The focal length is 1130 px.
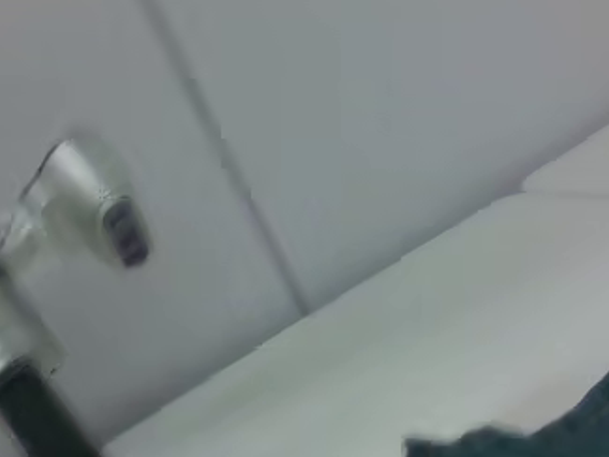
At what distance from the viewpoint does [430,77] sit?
3.056 ft

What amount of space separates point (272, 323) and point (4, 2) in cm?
31.7

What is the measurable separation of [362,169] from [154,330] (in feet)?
0.695

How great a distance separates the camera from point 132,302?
33.86 inches

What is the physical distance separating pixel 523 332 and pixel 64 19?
15.51 inches

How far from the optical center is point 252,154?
0.883 metres

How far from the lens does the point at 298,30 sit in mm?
885

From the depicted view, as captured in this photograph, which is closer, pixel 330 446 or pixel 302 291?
pixel 330 446

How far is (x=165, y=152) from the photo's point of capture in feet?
2.811

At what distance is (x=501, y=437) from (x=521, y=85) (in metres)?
0.496

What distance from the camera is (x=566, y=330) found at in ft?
2.129

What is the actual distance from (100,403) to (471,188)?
353 millimetres

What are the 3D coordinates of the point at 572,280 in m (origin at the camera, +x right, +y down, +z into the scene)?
(0.165, 0.032, 0.714)

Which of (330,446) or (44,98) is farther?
(44,98)

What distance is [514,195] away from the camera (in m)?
0.934

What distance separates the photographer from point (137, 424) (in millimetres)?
869

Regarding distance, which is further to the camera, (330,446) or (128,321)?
(128,321)

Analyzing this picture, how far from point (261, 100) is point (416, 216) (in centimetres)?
16.6

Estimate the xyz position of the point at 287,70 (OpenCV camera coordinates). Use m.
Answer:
(-0.013, -0.122, 0.886)

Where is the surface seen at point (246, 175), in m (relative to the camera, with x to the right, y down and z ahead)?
(-0.045, -0.042, 0.884)

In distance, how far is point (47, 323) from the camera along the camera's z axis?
0.837 m
